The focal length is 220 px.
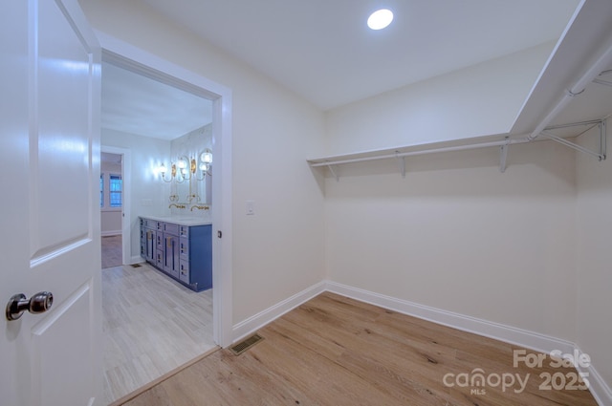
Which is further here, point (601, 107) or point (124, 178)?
point (124, 178)

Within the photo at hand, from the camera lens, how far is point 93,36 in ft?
3.62

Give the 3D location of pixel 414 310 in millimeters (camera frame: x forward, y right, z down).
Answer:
(2285, 1118, 1113)

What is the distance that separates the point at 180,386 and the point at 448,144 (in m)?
2.67

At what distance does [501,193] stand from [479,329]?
1.21m

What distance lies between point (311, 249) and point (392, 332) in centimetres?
119

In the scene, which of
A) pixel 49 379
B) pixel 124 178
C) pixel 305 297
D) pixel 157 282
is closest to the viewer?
pixel 49 379

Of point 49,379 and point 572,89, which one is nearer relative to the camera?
point 49,379

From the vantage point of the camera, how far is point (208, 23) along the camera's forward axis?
5.16ft

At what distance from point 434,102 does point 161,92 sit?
315 centimetres

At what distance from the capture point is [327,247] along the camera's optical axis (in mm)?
2959

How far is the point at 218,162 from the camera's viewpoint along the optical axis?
181cm

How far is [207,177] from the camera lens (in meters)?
3.75

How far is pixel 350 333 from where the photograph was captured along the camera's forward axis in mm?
1993

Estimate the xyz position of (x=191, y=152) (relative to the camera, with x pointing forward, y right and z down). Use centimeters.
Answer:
(421, -217, -96)

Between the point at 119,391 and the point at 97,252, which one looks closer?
the point at 97,252

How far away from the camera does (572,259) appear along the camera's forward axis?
1.67 m

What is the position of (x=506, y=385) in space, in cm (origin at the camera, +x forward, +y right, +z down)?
(144, 130, 119)

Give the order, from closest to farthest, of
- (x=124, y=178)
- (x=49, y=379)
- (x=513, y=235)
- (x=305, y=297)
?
(x=49, y=379)
(x=513, y=235)
(x=305, y=297)
(x=124, y=178)

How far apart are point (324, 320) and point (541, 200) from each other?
211 cm

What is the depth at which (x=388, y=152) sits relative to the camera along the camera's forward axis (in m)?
2.21

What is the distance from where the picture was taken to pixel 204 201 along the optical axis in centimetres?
390

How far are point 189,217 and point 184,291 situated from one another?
1506mm
